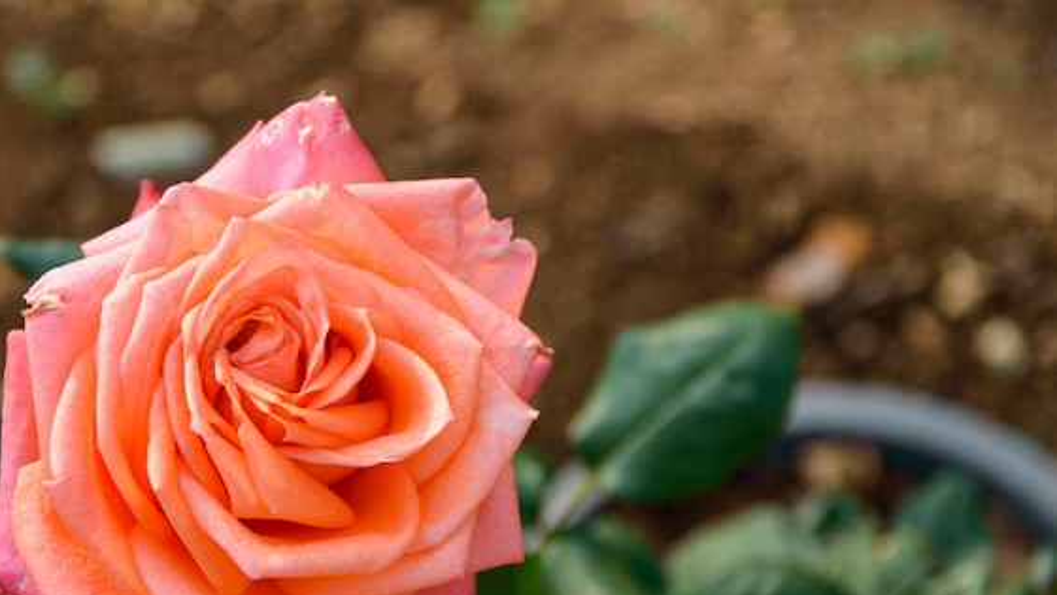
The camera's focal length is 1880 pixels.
Check whether the outer rose petal seen at x=12, y=459 lies at a greater depth than the spot at pixel x=1042, y=284. Reply YES or NO.
NO.

Could you estimate how far the spot at pixel x=499, y=36 is from the camera? Use inches. Round it. Don't use digits.
Thirty inches.

At what distance from the camera does the spot at pixel x=27, y=155 appear? Use inches. Round it. Don't use digits.
Twenty-eight inches.

Tell me the distance between the small pebble seen at x=151, y=150 and the green leaf seen at x=687, y=399. Use inches. Round it. Don't use digits.
Fourteen inches.

